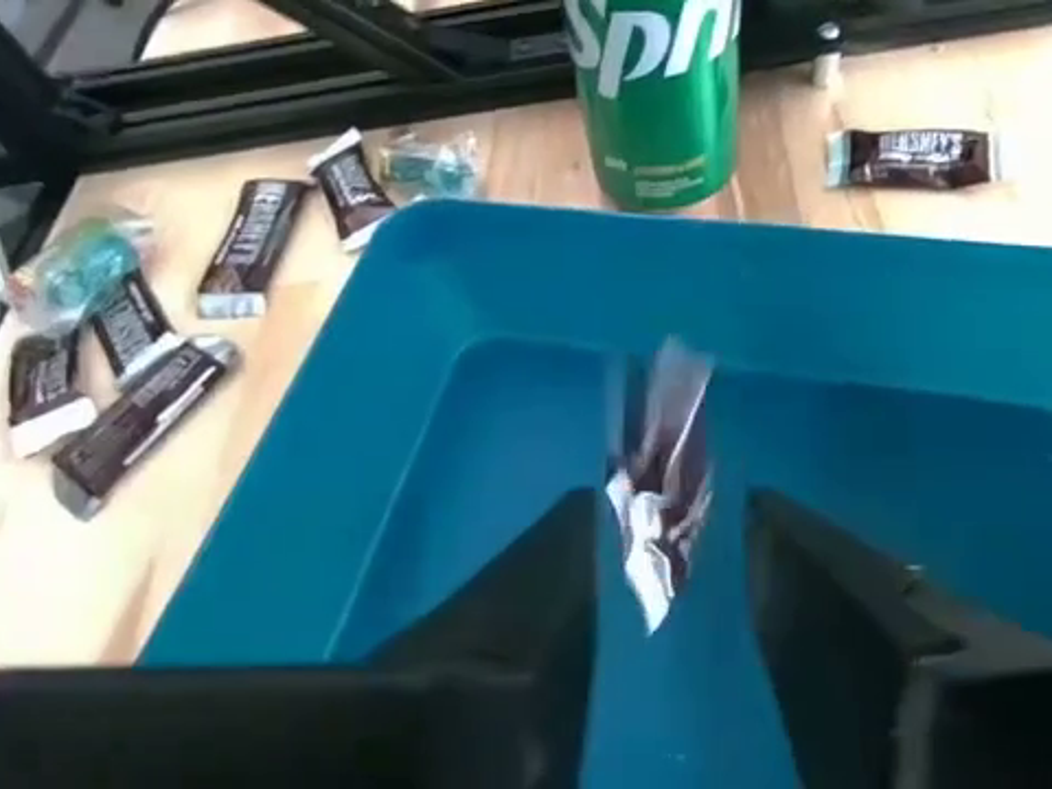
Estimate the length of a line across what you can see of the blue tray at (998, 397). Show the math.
True size ~ 13.9 cm
Opposite edges: (719, 685), (756, 226)
Size in the image = sqrt((756 - 719)**2 + (685 - 226)**2) = 460 px
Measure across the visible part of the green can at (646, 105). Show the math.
True size ~ 6.1 cm
Opposite edges: (581, 105), (737, 105)
Size in the image = 737 - 581 = 156 px
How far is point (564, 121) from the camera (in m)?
0.365
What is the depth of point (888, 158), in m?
0.308
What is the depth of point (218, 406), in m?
0.295
